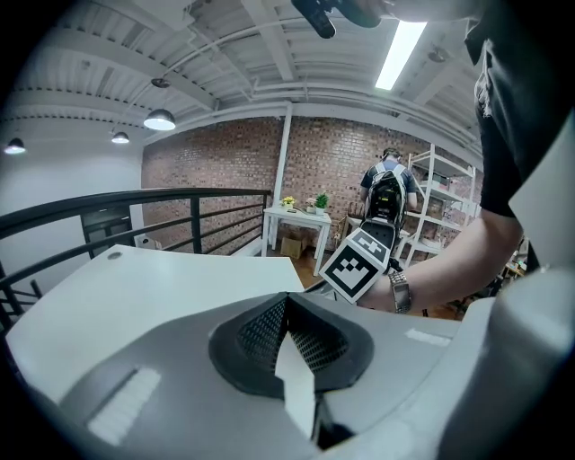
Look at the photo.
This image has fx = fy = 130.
Query: I need the actual distance from pixel 204,253 to pixel 222,266, not the on-screen one. Tell me briefly.
Result: roughly 0.90 m
Query: Given pixel 204,253 and pixel 224,237, return the one closer to the camera. Tell me briefly.
Result: Pixel 204,253, it seems.
Query: Depth difference? pixel 214,221 vs. pixel 339,150. Tell me briefly.
Result: 0.88 m more distance.
Query: farther from camera: pixel 372,128 or pixel 222,266? Answer in a sentence.
Result: Pixel 372,128 is farther.
Query: Find the distance between pixel 336,259 and the camera. Tell me briefly.
Result: 0.17 m from the camera.
Query: Using depth, how far is pixel 339,150 from pixel 372,128? Tell me briefly.
Result: About 0.73 m, straight-line.
